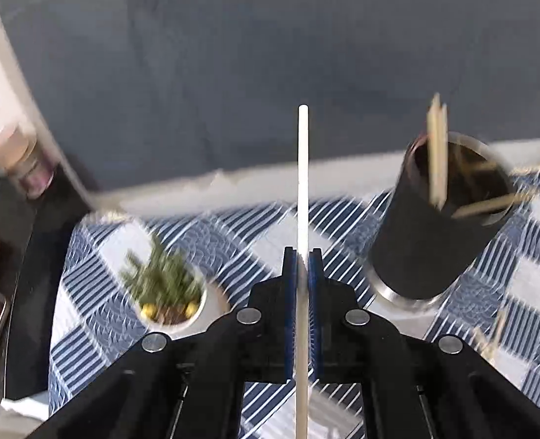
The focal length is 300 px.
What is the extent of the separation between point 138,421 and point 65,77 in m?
0.38

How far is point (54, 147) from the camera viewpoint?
1.175 feet

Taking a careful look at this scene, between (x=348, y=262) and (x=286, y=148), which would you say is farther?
(x=286, y=148)

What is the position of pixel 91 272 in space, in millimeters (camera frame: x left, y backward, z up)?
(240, -353, -77)

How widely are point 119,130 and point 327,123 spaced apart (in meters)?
0.28

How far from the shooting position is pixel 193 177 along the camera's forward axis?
43.7 cm

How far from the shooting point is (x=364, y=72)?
31.5 centimetres

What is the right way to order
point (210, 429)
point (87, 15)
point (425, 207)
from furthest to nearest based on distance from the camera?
point (87, 15), point (425, 207), point (210, 429)

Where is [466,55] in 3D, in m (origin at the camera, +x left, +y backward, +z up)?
(-0.255, -0.289, 0.209)

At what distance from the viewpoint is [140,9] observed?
0.23 m

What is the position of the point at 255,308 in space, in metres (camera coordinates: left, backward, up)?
(0.005, -0.086, -0.026)

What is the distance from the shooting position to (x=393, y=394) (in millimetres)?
53

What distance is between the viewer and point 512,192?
0.19 metres

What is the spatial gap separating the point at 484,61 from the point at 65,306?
0.66 m

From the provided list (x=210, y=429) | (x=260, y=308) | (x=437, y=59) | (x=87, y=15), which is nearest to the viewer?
(x=210, y=429)

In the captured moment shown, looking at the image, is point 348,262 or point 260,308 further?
point 348,262

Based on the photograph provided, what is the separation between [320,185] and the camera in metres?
0.44

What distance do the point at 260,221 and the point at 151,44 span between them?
0.815 ft

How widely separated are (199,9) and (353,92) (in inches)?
8.19

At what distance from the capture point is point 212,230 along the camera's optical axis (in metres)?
0.38

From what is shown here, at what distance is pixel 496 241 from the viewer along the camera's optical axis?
333 mm

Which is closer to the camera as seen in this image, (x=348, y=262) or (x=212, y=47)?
(x=212, y=47)

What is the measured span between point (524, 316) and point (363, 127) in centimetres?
34.1
